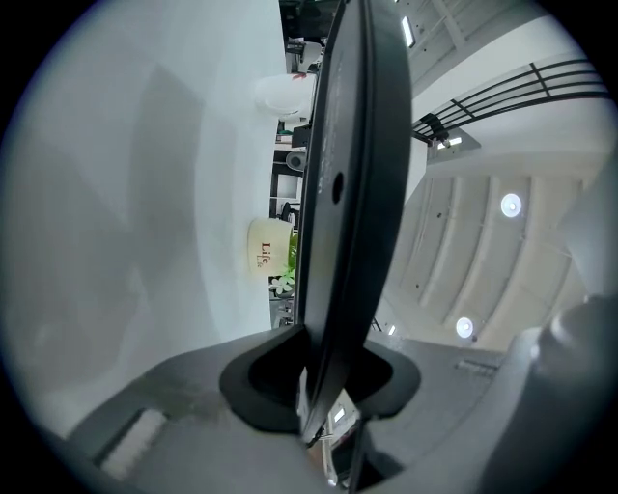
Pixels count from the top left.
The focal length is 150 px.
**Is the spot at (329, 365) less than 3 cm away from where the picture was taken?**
Nope.

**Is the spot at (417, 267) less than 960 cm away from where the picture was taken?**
Yep.

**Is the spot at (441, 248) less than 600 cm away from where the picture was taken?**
Yep.

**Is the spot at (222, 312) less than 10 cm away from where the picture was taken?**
Nope.

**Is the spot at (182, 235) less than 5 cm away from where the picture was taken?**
Nope.

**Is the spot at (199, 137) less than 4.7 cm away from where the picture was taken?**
Nope.

